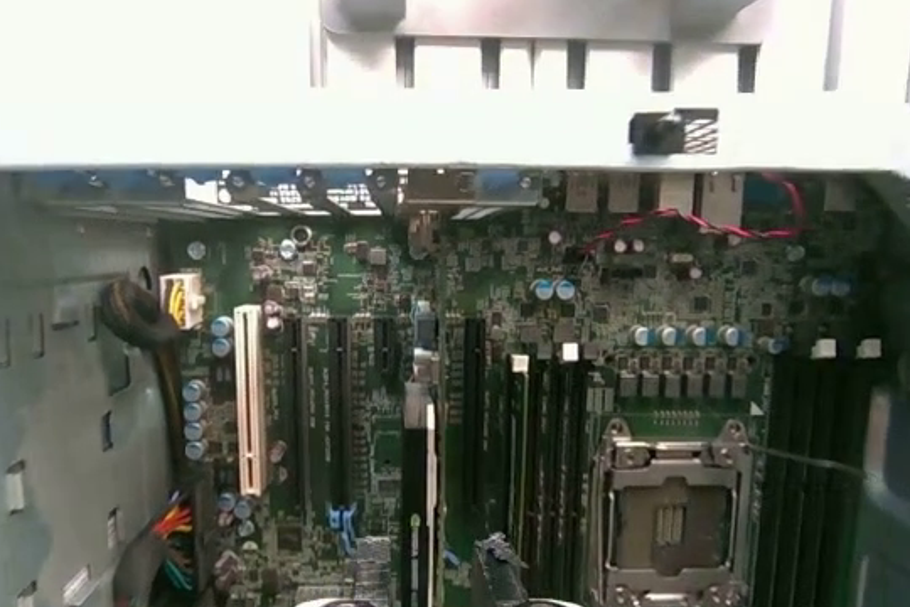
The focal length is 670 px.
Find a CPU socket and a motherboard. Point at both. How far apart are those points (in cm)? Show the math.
CPU socket: pixel (668, 540), depth ≈ 31.8 cm
Motherboard: pixel (560, 375), depth ≈ 30.2 cm
Offset across the image ≈ 9.8 cm
Depth offset = 31.8 - 30.2 = 1.6 cm
Total distance = sqrt(offset across the image^2 + depth offset^2) = sqrt(9.8^2 + 1.6^2) = 9.9 cm
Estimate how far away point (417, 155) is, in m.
0.149
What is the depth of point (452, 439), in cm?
31.1
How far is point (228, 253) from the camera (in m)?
0.300
